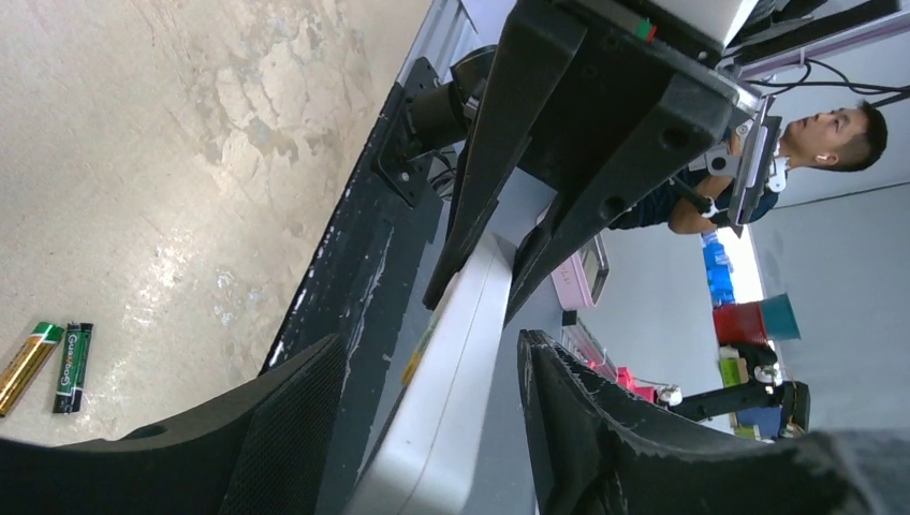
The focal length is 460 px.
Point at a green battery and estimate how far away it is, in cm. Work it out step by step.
Pixel: (71, 381)
Endpoints: (65, 413), (80, 323)
Apparent span = √((80 - 65)² + (413 - 323)²) = 91 px
Actual span ≈ 4.2 cm
Depth = focal length × actual span / apparent span = 460 × 4.2 / 91 = 21.2 cm
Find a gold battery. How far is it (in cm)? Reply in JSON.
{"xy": [45, 337], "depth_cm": 21.2}
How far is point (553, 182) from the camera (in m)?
0.162
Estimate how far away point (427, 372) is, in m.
0.104
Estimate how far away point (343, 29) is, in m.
0.457
